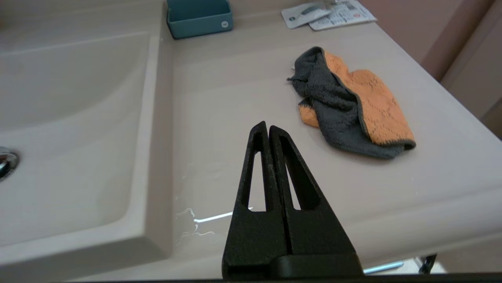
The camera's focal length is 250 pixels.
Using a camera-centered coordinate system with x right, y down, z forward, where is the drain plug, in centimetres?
(-38.9, 2.3, 39.7)
